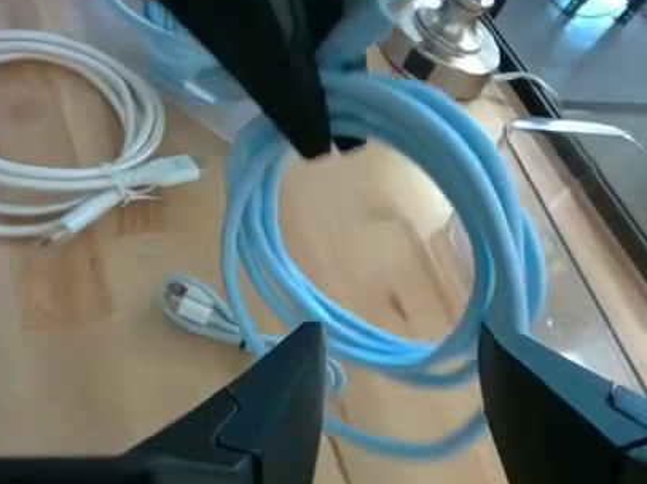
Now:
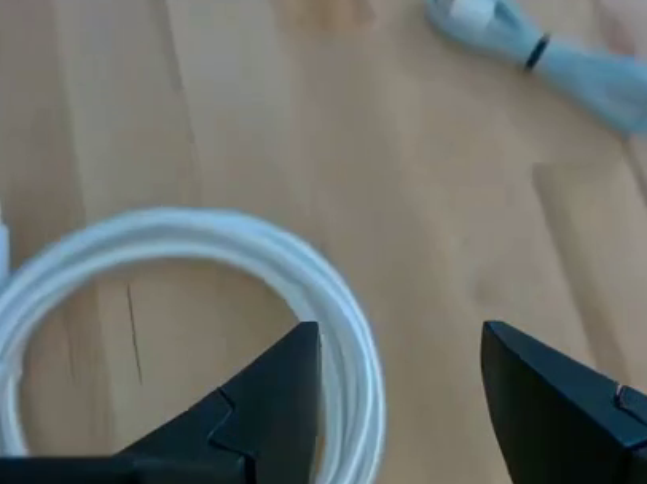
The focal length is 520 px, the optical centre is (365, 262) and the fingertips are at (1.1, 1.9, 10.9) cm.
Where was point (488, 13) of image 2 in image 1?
[208, 312]
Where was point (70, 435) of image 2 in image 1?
out of view
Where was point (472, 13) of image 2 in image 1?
[196, 312]
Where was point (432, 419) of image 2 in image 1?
out of view
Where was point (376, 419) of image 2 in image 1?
out of view
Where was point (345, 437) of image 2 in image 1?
out of view
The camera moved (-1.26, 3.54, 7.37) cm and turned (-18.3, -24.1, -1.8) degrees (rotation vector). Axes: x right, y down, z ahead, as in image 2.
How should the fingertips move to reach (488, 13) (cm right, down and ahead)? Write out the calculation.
In image 1: (208, 312)
Lens distortion: small
With the camera's turn undone = (208, 312) rotated by (18.3, 24.1, 1.8) degrees = (434, 141)
Parallax in y = 141 - 13 = 128 px
Pixels from centre = 141 - 262 = -121 px
Depth = (focal length × move down - pixels from centre × move ahead) / parallax = (520 × 3.54 - (-121) × 7.37) / 128 = (1840.8 - (-891.77)) / 128 = 2732.57 / 128 = 21.3 cm
Right of the camera = (x - centre x) × depth / focal length = (488 - 365) × 21.3 / 520 = 5.0 cm
Down from the camera = (y - centre y) × depth / focal length = (13 - 262) × 21.3 / 520 = -10.2 cm
From the fingertips = (right, down, depth) - fingertips = (5.0, -10.2, 21.3) - (1.1, 1.9, 10.9) = (3.9, -12.1, 10.4) cm
Would closing now pinch that exact spot? no
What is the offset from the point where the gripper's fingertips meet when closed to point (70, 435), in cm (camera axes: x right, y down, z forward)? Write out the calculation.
In image 1: out of view, so can't triangulate
Depth ≈ 18.2 cm
Right of the camera = (x - centre x) × depth / focal length = (70 - 365) × 18.2 / 520 = -10.3 cm
Down from the camera = (y - centre y) × depth / focal length = (435 - 262) × 18.2 / 520 = 6.1 cm
From the fingertips = (right, down, depth) - fingertips = (-10.3, 6.1, 18.2) - (1.1, 1.9, 10.9) = (-11.4, 4.2, 7.3) cm
Would closing now pinch that exact spot? no
